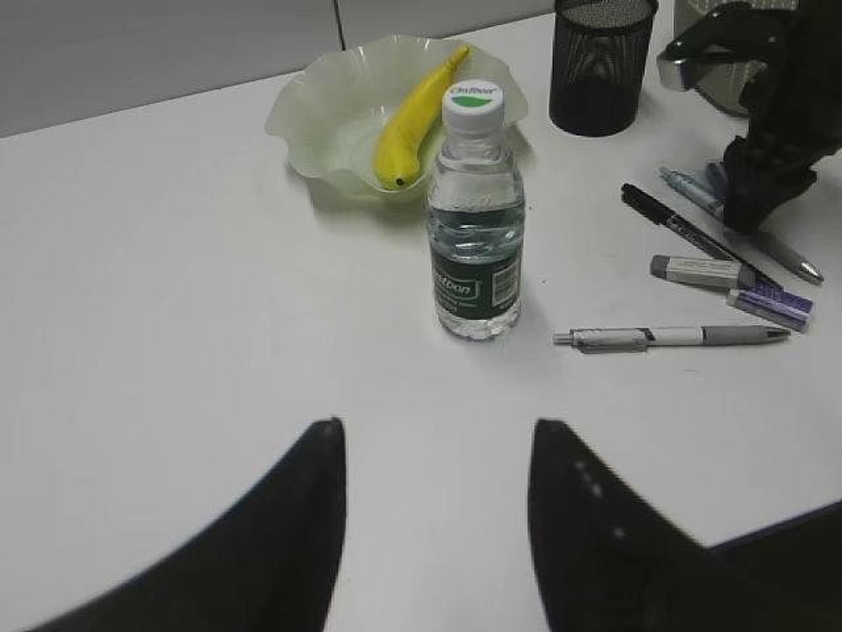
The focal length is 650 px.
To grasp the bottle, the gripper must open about 5.5 cm.
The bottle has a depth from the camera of 36.3 cm.
